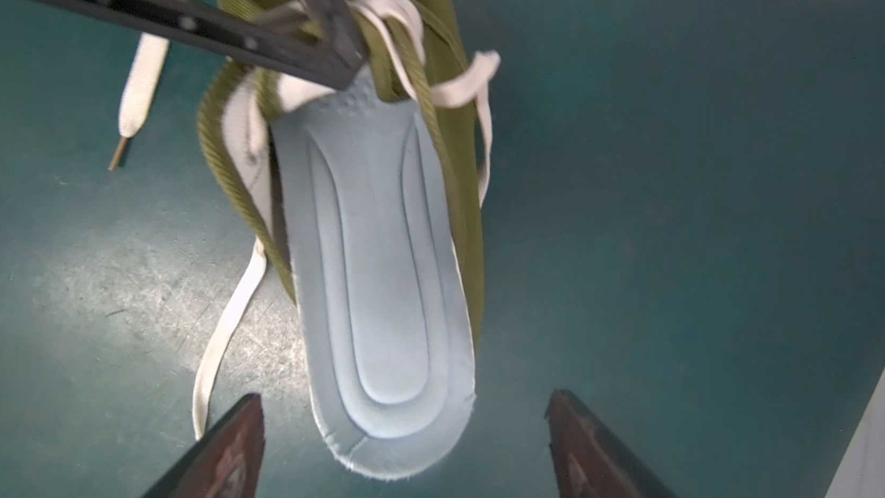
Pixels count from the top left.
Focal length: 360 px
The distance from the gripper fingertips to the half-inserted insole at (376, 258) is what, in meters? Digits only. 0.060
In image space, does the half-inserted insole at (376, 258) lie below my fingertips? no
